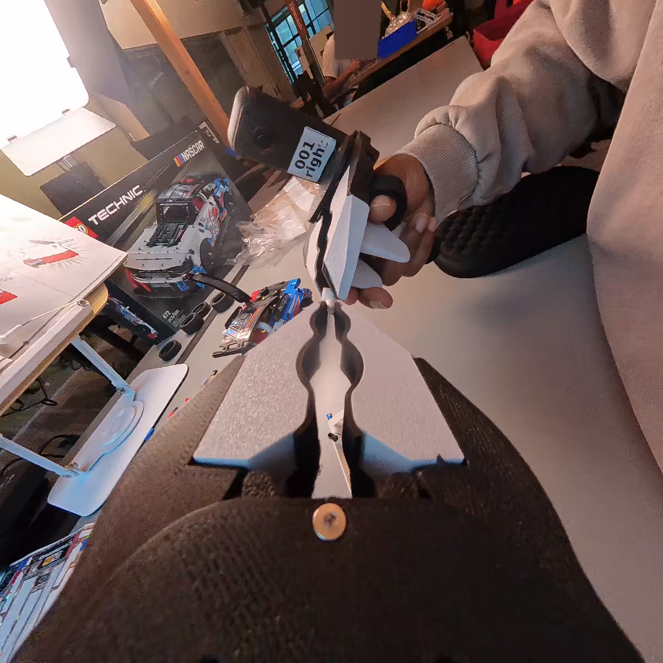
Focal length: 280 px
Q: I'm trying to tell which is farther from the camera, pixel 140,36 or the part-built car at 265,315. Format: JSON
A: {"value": "pixel 140,36"}
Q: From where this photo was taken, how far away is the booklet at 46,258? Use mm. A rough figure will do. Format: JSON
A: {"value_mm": 408}
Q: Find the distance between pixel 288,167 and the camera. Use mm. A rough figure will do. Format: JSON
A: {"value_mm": 239}
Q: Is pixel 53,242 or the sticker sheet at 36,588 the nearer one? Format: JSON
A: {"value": "sticker sheet at 36,588"}
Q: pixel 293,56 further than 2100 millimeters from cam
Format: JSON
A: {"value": true}
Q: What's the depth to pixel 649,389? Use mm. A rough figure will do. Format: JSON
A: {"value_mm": 159}
